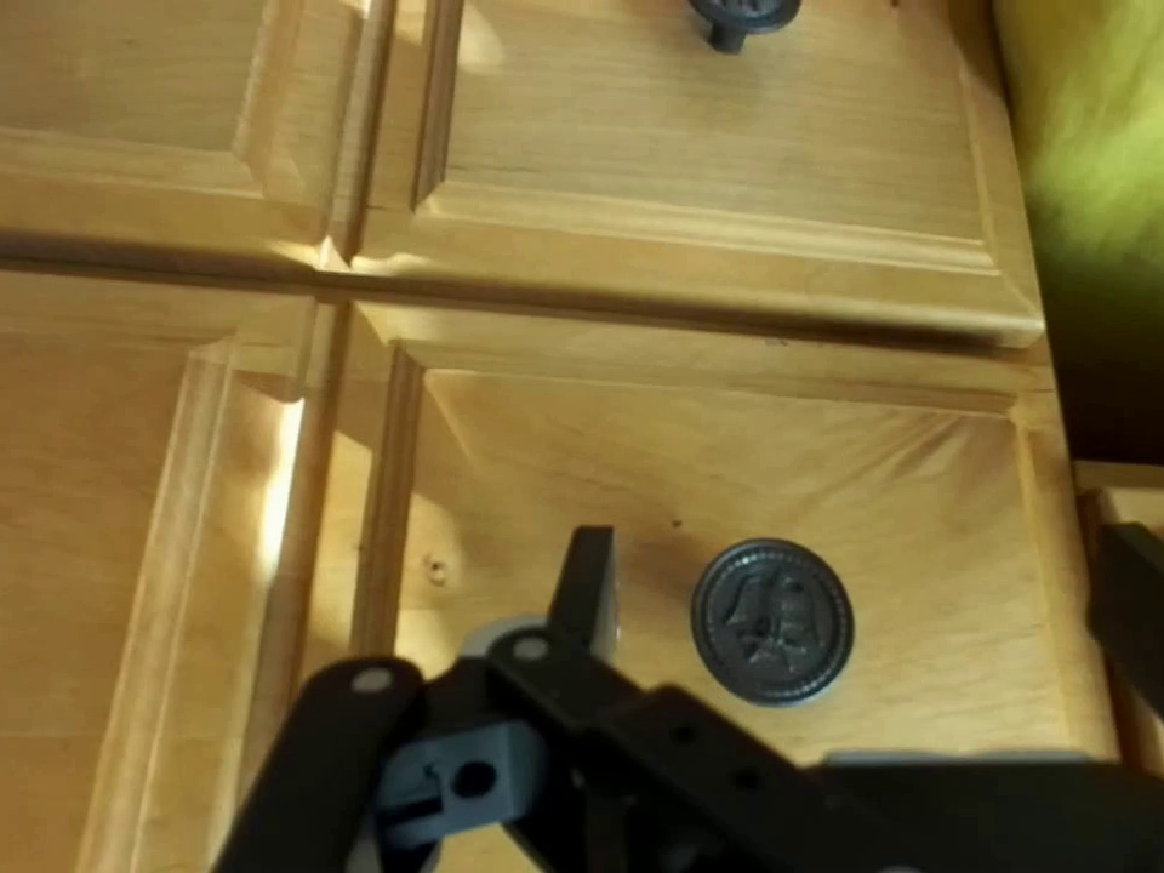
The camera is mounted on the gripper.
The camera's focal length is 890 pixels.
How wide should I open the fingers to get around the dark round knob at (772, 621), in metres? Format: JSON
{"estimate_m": 0.031}
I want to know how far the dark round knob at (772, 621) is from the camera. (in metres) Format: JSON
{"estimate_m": 0.163}
